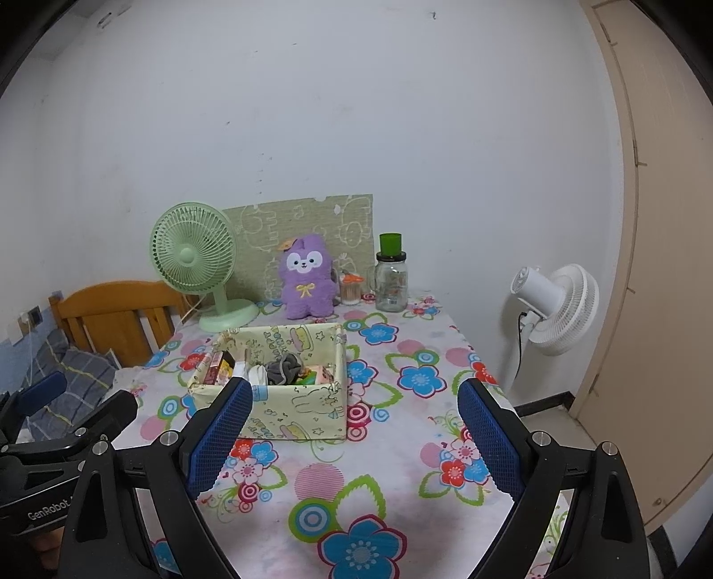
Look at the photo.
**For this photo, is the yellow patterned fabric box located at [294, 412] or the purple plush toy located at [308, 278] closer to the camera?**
The yellow patterned fabric box, by the look of it.

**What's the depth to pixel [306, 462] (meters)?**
Around 0.295 meters.

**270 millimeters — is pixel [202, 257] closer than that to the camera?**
no

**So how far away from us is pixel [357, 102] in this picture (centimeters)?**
Pixel [357, 102] sits about 58.5 centimeters away.

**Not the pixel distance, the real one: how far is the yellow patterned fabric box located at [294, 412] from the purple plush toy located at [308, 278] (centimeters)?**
Somewhere around 40.5 centimeters.

